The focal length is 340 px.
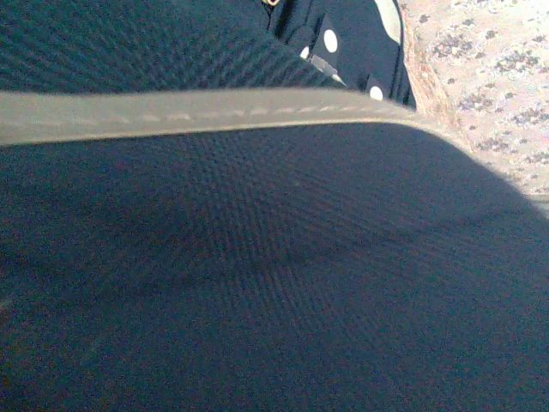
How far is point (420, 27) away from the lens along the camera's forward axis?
0.452 m

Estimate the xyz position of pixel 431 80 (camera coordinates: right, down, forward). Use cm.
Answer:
(22.6, -18.6, 49.3)

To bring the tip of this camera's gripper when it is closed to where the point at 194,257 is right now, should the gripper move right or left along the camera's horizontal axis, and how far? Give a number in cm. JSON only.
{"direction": "left", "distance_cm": 1.8}

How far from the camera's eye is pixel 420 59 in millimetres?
467

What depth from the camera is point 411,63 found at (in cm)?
44.3

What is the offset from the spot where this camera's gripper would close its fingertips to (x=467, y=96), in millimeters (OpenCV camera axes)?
(299, -209, 435)

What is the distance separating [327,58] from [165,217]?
19.0 cm

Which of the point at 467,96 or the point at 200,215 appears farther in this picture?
the point at 467,96

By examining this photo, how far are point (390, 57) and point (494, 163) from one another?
18.86 inches

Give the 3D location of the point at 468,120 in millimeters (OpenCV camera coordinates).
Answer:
(325, -147, 571)

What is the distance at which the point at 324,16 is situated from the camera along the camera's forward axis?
21.5cm

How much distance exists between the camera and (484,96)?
519 mm

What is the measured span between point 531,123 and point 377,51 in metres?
0.418

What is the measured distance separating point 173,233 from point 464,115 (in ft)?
2.040

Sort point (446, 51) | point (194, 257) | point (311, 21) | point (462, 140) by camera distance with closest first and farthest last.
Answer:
point (194, 257)
point (311, 21)
point (446, 51)
point (462, 140)

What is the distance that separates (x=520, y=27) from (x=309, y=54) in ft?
1.227

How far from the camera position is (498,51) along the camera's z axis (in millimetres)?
447

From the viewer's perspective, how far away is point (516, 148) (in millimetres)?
593

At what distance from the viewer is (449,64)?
1.603 feet

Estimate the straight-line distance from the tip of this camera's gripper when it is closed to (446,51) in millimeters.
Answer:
514

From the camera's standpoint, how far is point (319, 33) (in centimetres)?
21.0

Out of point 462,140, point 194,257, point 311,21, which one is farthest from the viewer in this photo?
point 462,140

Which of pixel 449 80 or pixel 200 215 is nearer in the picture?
pixel 200 215

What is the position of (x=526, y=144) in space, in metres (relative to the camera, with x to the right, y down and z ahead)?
(0.430, -0.107, 0.578)

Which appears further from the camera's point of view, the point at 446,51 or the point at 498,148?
the point at 498,148

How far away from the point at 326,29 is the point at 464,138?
485mm

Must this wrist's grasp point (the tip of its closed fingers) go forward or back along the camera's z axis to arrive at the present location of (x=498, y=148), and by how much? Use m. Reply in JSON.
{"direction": "forward", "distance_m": 0.516}
